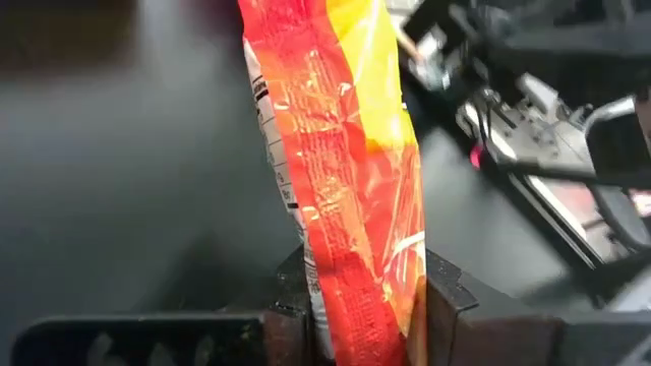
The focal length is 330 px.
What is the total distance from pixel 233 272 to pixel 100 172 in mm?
95

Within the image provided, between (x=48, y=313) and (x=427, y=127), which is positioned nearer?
(x=48, y=313)

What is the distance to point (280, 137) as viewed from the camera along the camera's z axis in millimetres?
61

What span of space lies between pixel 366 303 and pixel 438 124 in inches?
19.03

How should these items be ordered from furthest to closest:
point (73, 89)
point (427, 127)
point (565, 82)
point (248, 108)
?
point (427, 127), point (248, 108), point (73, 89), point (565, 82)

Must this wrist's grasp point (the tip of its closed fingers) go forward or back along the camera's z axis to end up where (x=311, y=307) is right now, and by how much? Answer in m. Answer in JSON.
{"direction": "back", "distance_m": 0.046}

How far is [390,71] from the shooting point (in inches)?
2.64

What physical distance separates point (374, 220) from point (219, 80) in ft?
0.858

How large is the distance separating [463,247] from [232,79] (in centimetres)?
28.9

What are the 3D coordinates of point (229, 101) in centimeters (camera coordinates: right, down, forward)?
(-8.3, -7.1, 27.6)

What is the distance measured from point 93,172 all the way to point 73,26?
12.3cm

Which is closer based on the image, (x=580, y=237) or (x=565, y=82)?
(x=565, y=82)

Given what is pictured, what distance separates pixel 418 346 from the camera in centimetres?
7.1

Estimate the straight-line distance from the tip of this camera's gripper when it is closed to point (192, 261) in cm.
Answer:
11.9

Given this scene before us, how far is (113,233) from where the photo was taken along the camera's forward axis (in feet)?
0.564

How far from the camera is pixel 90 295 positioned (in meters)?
0.152

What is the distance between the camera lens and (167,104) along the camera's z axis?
239mm

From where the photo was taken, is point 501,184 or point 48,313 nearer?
point 48,313

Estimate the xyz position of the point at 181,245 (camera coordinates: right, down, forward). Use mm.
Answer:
(-84, 34, 189)

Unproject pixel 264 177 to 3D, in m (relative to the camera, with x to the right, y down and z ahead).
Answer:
(-0.049, -0.007, 0.253)

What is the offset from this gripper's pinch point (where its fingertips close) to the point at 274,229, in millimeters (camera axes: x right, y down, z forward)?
(-48, 11, 122)

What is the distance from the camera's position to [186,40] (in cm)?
28.8

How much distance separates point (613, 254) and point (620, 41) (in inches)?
18.99

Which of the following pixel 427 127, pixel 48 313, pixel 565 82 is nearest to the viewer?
pixel 48 313

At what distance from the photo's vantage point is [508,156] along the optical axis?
510mm

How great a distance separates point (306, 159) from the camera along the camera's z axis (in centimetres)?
6.1

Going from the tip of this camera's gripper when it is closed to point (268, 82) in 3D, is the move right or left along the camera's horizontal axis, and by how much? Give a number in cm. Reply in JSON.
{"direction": "left", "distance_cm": 2.1}
